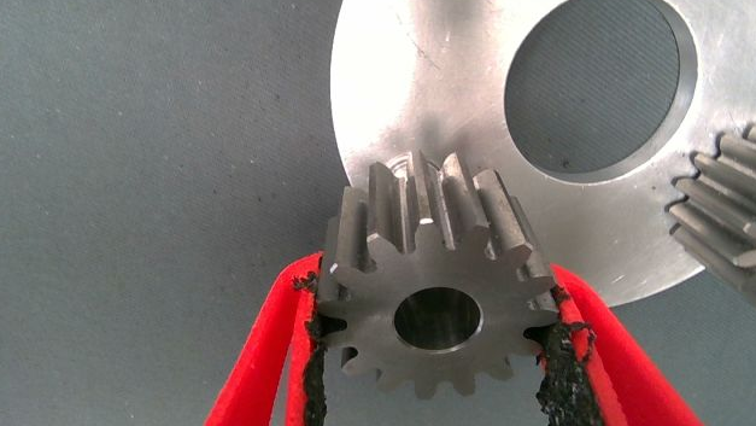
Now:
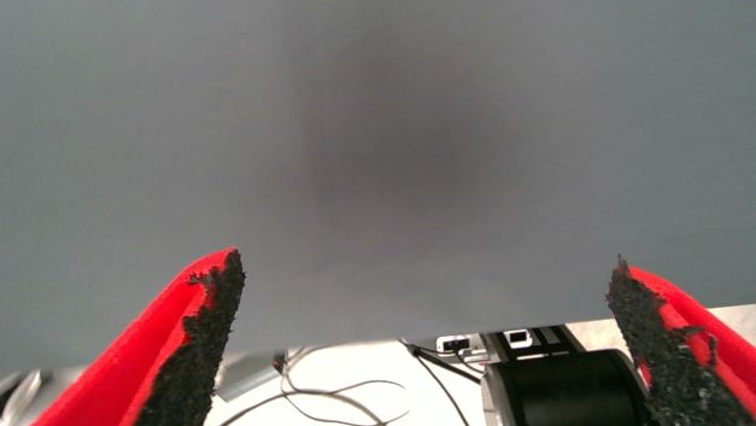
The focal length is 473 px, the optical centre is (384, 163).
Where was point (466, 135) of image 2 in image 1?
out of view
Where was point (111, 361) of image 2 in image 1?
on the gripper
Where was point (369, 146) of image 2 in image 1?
out of view
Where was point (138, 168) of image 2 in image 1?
out of view
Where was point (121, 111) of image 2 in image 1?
out of view
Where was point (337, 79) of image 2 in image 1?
out of view
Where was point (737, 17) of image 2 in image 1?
out of view
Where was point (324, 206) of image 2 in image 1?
out of view
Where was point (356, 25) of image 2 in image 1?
out of view
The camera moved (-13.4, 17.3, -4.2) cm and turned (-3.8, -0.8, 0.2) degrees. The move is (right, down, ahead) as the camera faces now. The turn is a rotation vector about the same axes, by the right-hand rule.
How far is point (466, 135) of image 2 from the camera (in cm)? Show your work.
Match in image 1: out of view, so can't triangulate
Depth by eye ~ 24.8 cm
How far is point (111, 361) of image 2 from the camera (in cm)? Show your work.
Match in image 1: it moves with the camera, so can't triangulate
Depth by eye ~ 6.4 cm
